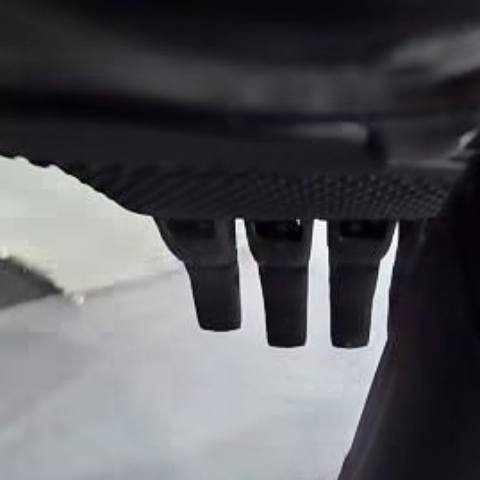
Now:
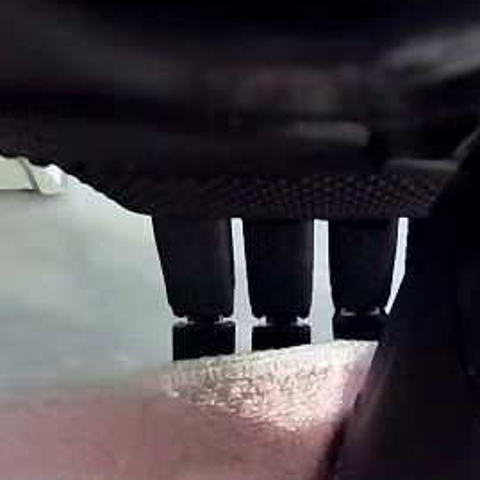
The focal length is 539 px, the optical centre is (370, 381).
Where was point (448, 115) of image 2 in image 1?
on the gripper
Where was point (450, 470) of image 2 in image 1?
on the gripper
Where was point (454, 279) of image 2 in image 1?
on the gripper
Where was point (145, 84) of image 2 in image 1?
on the gripper
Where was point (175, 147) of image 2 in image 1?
on the gripper
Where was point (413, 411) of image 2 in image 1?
on the gripper
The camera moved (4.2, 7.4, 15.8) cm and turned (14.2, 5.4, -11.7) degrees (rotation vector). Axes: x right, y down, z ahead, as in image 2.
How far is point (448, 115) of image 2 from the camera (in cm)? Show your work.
Same point in image 1: it moves with the camera, so can't triangulate
Depth: about 5.1 cm
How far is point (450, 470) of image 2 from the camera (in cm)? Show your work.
Same point in image 1: it moves with the camera, so can't triangulate
Depth: about 6.0 cm
